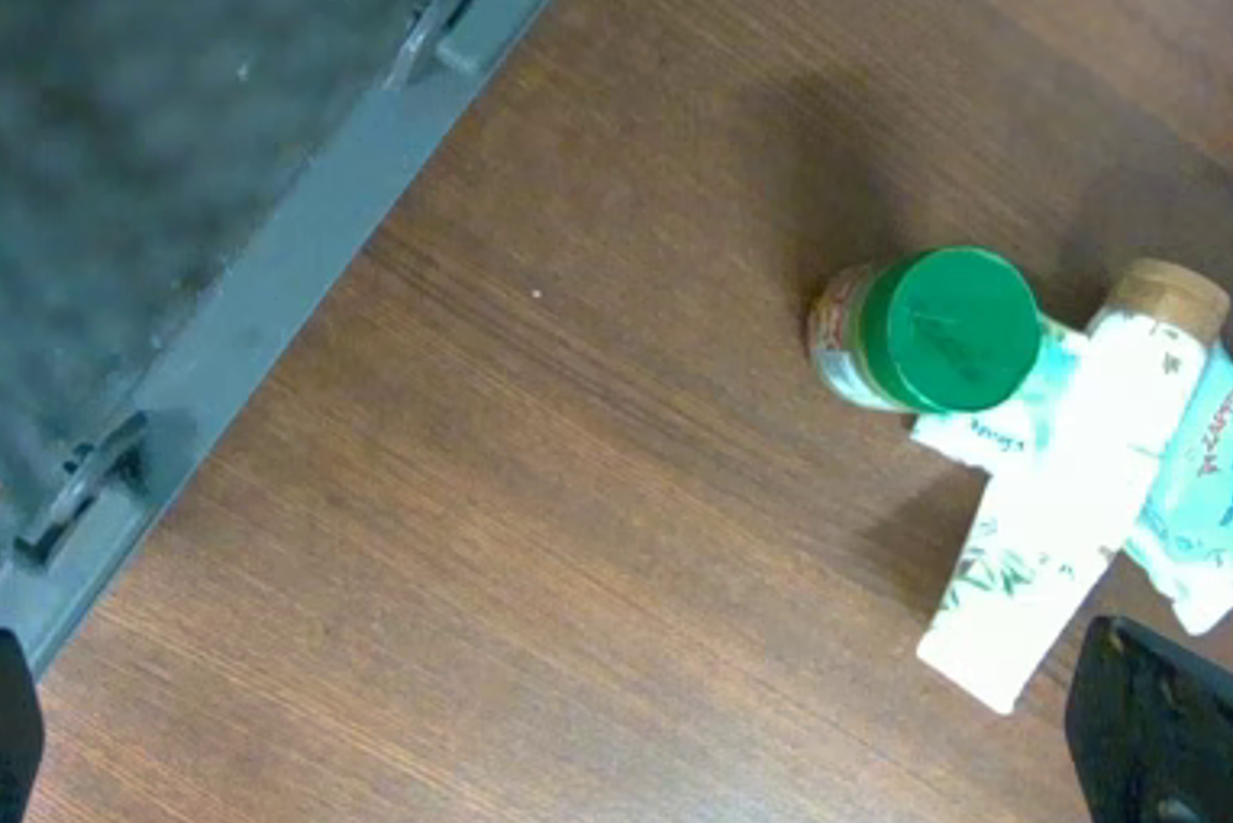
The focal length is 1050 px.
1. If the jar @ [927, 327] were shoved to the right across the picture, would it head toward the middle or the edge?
the edge
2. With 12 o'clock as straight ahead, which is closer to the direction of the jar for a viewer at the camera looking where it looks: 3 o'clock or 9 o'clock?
3 o'clock
